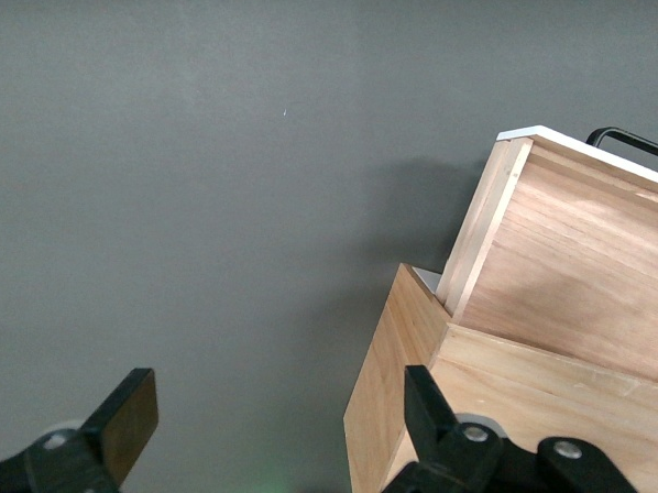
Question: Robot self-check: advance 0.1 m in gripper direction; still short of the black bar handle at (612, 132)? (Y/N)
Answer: Y.

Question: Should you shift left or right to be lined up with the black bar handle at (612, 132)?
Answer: Right.

